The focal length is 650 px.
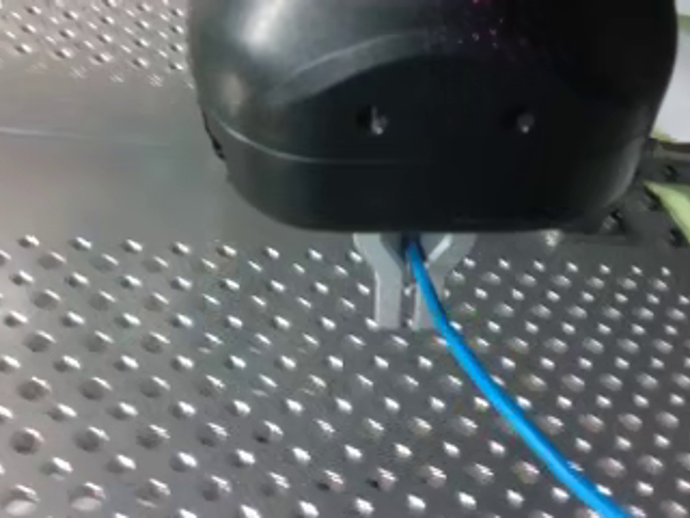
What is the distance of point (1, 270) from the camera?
26.3cm

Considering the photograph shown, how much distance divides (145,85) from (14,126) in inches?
2.92

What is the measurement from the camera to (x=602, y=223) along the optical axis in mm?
370

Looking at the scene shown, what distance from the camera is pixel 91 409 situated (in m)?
0.23

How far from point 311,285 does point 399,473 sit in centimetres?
9.3

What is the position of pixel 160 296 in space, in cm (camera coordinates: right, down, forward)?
(-7.6, 1.6, 27.2)

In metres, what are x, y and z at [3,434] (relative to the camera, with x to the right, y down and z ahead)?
(-0.114, 0.059, 0.219)

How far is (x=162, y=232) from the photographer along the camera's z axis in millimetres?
296

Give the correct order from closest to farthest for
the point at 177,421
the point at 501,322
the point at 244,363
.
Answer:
1. the point at 177,421
2. the point at 244,363
3. the point at 501,322

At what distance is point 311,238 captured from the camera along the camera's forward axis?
1.033ft

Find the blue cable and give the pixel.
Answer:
(497, 400)

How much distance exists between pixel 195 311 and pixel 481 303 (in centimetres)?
13.4

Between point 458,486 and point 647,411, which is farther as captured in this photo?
point 647,411

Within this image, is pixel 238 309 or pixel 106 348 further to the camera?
pixel 238 309

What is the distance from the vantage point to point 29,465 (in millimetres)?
215

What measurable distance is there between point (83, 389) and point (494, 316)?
180mm

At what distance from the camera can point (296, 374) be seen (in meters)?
0.26

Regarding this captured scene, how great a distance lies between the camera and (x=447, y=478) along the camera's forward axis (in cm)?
24.5
